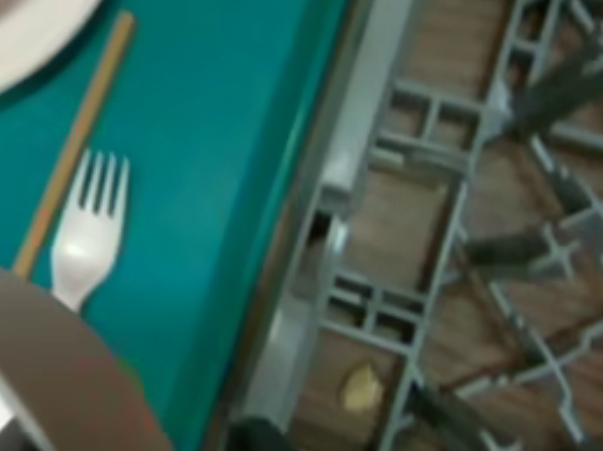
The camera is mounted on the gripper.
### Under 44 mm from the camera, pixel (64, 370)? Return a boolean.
false

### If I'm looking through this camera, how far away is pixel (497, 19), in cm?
30.0 cm

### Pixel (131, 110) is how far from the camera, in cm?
29.6 cm

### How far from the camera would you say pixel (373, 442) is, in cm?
28.7 cm

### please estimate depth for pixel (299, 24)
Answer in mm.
300 mm

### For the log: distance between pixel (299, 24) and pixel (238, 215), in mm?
79 mm

